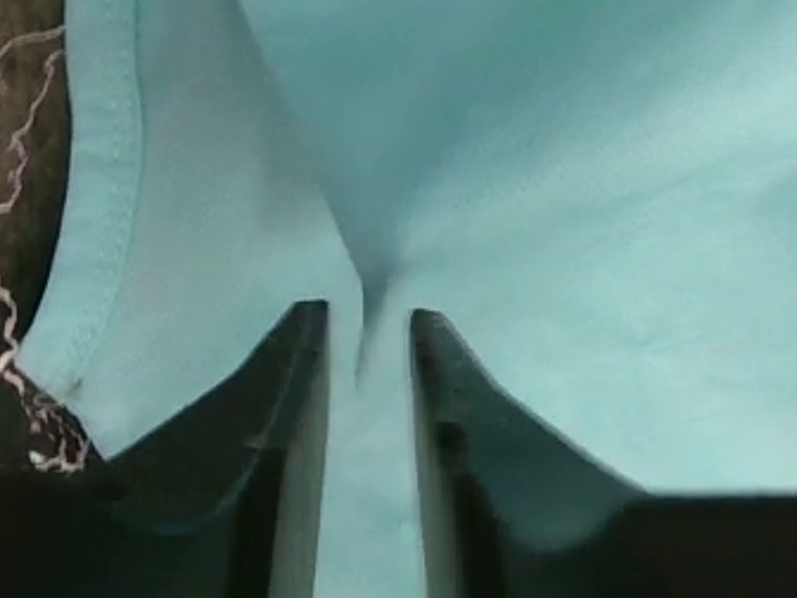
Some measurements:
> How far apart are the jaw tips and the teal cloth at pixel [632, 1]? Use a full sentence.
The teal cloth at pixel [632, 1] lies roughly 10.8 cm from the fingertips.
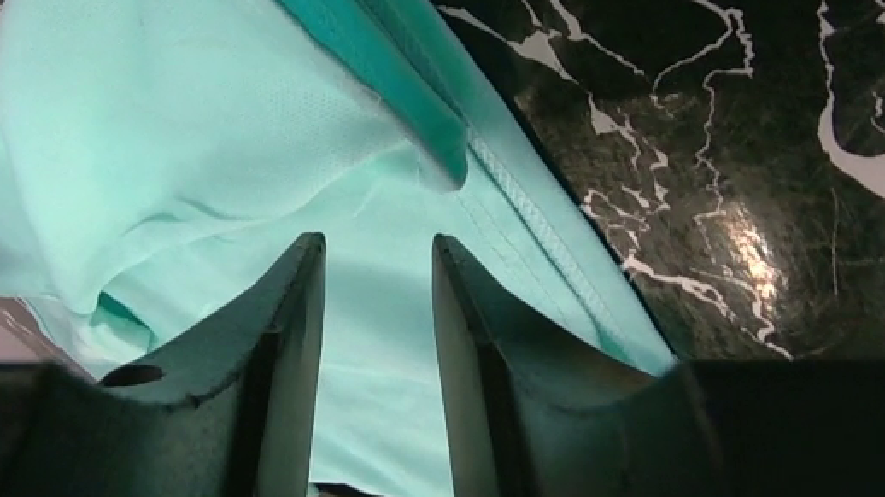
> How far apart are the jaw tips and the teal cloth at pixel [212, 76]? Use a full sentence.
The teal cloth at pixel [212, 76] lies roughly 6.7 cm from the fingertips.
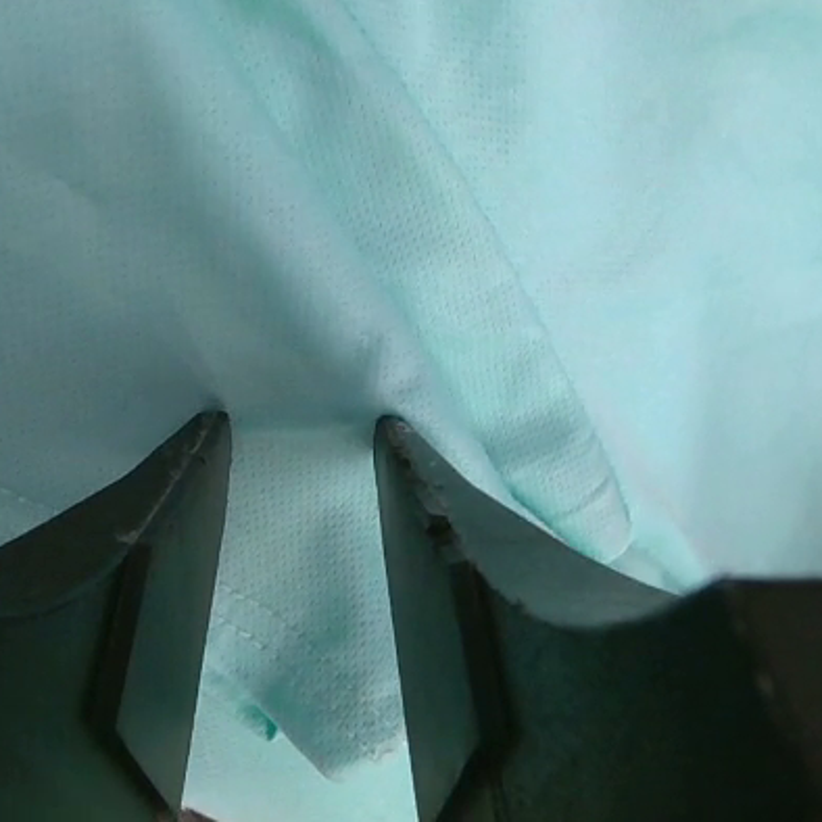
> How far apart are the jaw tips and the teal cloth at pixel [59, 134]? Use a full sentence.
The teal cloth at pixel [59, 134] lies roughly 6.6 cm from the fingertips.
